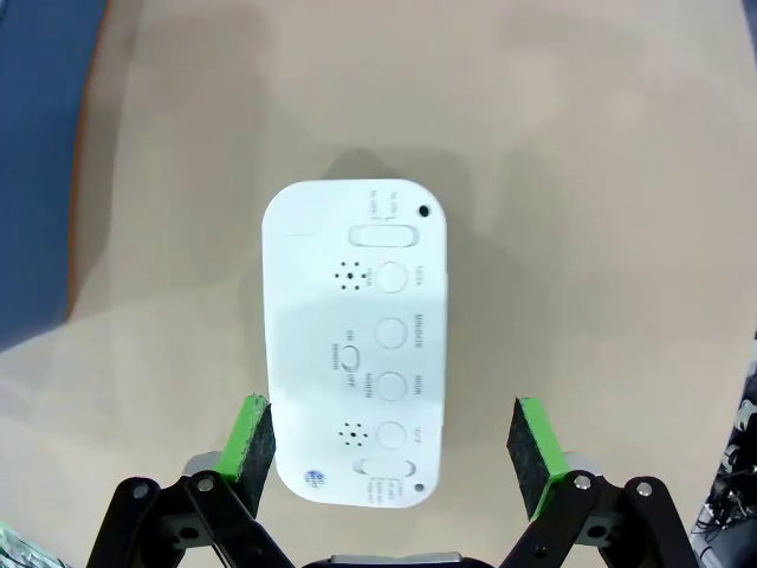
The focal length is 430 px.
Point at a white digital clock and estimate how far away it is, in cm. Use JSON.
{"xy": [355, 342], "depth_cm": 16.1}
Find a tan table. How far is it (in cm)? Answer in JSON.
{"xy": [615, 178], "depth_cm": 18.5}
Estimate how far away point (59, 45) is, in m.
0.168
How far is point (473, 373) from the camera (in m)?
0.206
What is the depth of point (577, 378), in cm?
20.0
